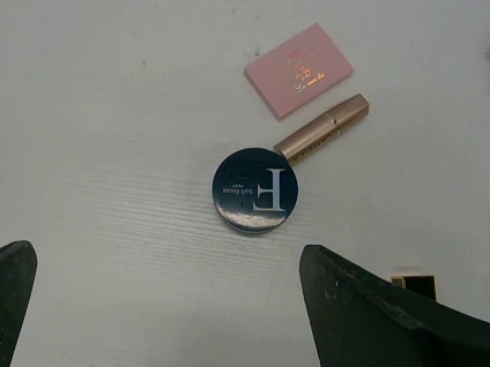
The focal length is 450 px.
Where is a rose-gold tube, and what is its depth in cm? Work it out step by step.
Pixel: (346, 113)
Opposite edges: (282, 155), (366, 100)
Span in the image = √((366 - 282)² + (155 - 100)²) = 100 px
Actual span ≈ 7.9 cm
Distance = focal length × actual span / span in the image = 450 × 7.9 / 100 = 35.5 cm
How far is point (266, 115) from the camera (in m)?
0.367
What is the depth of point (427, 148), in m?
0.354
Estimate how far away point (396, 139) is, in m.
0.357
